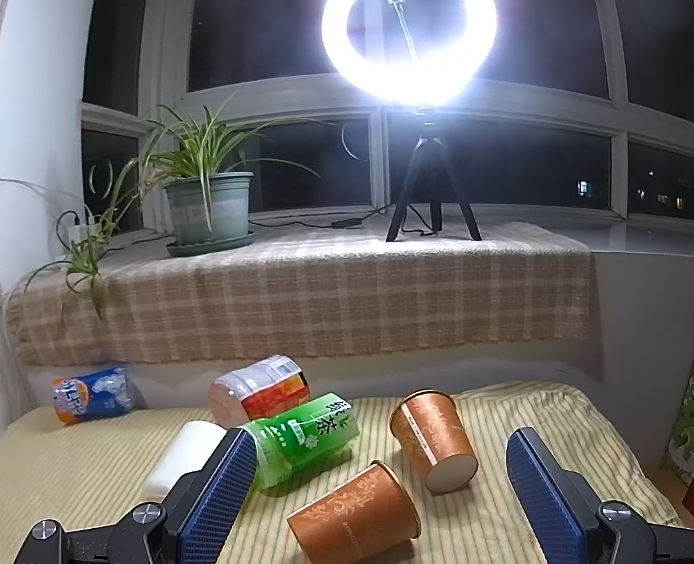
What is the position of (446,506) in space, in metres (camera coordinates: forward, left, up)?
(0.295, -0.085, -0.196)

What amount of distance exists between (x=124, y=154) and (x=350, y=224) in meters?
0.798

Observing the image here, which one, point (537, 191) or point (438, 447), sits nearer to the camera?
point (438, 447)

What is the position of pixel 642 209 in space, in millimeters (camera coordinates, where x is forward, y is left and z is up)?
(1198, -1136, 325)

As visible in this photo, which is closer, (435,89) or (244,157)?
(435,89)

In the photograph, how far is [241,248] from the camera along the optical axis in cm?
56.9

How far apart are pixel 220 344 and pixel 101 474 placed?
23.3cm

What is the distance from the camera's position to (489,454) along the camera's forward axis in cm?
35.1

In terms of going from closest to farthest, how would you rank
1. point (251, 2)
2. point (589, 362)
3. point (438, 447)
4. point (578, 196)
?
point (438, 447) < point (589, 362) < point (251, 2) < point (578, 196)

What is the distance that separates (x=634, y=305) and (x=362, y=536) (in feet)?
1.704

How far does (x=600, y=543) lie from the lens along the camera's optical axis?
5.5cm

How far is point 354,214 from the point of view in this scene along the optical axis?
1174 millimetres

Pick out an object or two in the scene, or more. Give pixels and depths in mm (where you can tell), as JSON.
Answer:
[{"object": "red-labelled bottle", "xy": [258, 392], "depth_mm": 392}, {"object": "green tea bottle", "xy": [302, 437], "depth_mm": 346}, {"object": "potted spider plant", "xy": [207, 191], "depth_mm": 500}, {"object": "white jar", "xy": [182, 459], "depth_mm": 284}, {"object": "glowing ring light", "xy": [408, 18]}, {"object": "blue Arctic Ocean can", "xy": [90, 392], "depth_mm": 449}]

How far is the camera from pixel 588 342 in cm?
50.2

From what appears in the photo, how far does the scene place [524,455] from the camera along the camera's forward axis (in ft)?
0.307

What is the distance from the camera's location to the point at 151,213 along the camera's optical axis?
1.150 meters

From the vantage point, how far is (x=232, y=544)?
265 millimetres

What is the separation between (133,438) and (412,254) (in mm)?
426
